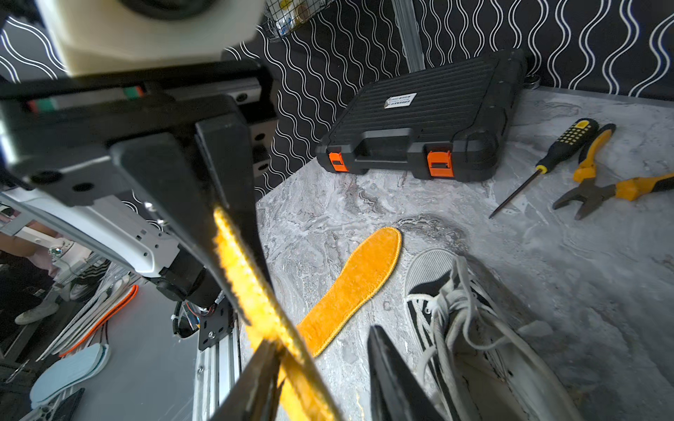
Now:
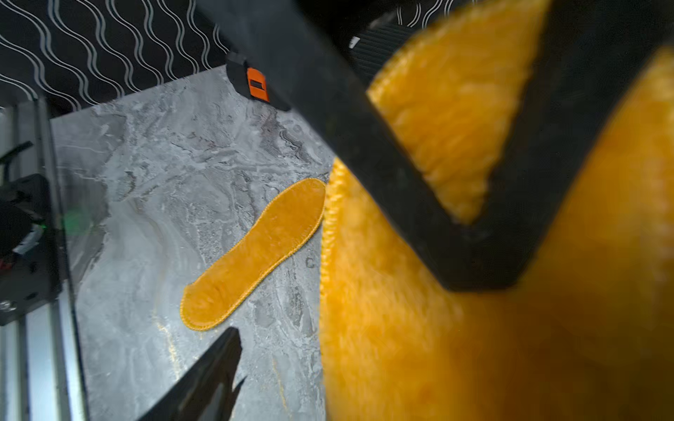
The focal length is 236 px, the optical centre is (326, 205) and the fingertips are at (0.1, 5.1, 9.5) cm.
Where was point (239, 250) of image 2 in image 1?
[329, 296]
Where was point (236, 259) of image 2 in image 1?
[327, 304]
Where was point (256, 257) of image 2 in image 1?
[341, 302]
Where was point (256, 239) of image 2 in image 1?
[341, 286]
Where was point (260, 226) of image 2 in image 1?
[344, 275]
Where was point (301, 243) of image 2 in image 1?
[377, 288]
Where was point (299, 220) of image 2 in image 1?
[374, 267]
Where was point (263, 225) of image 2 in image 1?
[346, 274]
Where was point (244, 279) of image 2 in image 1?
[333, 321]
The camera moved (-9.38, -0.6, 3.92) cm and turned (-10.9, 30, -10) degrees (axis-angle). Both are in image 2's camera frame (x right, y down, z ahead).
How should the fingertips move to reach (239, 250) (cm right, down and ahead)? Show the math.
Match in image 1: (329, 296)
Lens distortion: small
With the camera's turn undone = (329, 296) rotated by (10.9, -30, 10) degrees = (183, 244)
Disparity in x = 183 − 239 = -56 px
Pixels from centre = 183 − 326 = -143 px
Depth = (focal length × move right − pixels from centre × move ahead) / disparity = (236 × (-9.38) − (-143) × 3.92) / (-56) = (-2213.68 − (-560.56)) / (-56) = -1653.12 / (-56) = 29.5 cm
Right of the camera ≈ -10.9 cm
Down from the camera ≈ 5.2 cm
From the fingertips = (right, down, depth) − fingertips = (-10.9, 5.2, 29.5) − (0.1, 5.1, 9.5) = (-11.0, 0.1, 20.0) cm
Between the fingers? no
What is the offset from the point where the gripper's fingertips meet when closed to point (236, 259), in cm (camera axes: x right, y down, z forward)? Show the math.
Match in image 1: (327, 304)
Lens distortion: small
With the camera's turn undone = (327, 304) rotated by (10.9, -30, 10) degrees = (179, 252)
Disparity in x = 179 − 236 = -57 px
Pixels from centre = 179 − 326 = -147 px
Depth = (focal length × move right − pixels from centre × move ahead) / disparity = (236 × (-9.38) − (-147) × 3.92) / (-57) = (-2213.68 − (-576.24)) / (-57) = -1637.44 / (-57) = 28.7 cm
Right of the camera ≈ -10.9 cm
Down from the camera ≈ 6.1 cm
From the fingertips = (right, down, depth) − fingertips = (-10.9, 6.1, 28.7) − (0.1, 5.1, 9.5) = (-11.0, 1.0, 19.2) cm
Between the fingers? no
